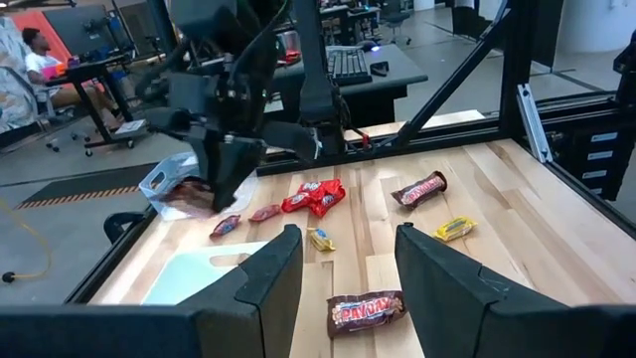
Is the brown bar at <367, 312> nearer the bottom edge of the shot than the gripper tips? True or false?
True.

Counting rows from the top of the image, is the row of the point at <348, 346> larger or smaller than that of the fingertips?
Larger.

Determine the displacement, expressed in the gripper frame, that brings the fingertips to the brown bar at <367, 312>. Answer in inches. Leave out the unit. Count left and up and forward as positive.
(-1.5, -7.3, 6.7)

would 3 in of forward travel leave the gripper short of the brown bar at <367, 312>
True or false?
True.

